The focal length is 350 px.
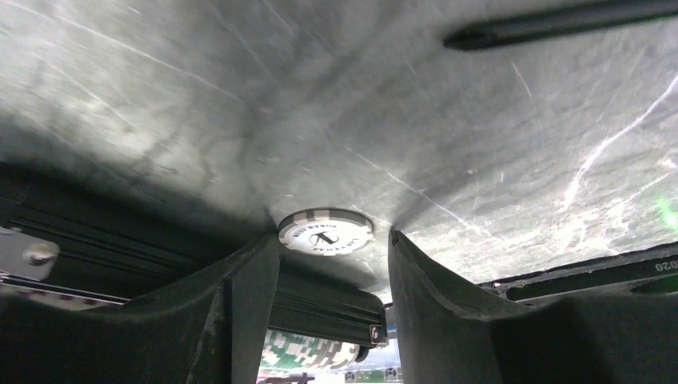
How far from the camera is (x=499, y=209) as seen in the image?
13.6cm

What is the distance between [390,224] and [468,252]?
5.5 cm

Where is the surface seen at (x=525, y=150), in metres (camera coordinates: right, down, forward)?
(0.054, -0.012, 0.103)

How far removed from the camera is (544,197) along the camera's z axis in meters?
0.129

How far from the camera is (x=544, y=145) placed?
0.333ft

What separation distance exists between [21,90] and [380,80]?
0.269ft

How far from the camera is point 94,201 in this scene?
0.107m

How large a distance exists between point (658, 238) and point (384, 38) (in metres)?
0.184

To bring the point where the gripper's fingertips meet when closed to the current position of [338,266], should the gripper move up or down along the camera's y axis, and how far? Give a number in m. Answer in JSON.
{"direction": "down", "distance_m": 0.023}

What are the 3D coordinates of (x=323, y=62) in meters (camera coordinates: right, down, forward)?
(-0.005, -0.028, 0.075)

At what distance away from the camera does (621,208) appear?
13.9 cm

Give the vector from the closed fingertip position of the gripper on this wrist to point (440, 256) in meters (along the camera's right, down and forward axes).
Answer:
(0.055, 0.015, 0.029)

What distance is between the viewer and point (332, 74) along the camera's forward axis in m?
0.077

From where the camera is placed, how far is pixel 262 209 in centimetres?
13.0

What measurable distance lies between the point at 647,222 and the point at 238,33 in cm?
18.2

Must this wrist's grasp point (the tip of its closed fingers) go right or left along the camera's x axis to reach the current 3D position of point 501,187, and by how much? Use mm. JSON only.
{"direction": "right", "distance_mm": 61}

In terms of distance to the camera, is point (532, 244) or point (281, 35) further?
point (532, 244)

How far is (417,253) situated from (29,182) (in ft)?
0.368

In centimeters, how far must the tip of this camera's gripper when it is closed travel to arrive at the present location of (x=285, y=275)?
3.4

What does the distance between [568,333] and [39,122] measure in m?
0.117

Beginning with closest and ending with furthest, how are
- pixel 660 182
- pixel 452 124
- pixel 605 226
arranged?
pixel 452 124
pixel 660 182
pixel 605 226

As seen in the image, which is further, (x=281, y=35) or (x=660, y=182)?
(x=660, y=182)

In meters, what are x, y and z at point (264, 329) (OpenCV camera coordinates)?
(-0.028, 0.048, 0.119)

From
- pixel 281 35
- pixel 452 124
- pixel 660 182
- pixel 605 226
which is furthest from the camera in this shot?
pixel 605 226

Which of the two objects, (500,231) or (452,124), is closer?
(452,124)

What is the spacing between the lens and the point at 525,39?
0.066 meters

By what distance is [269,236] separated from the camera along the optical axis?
0.128 m
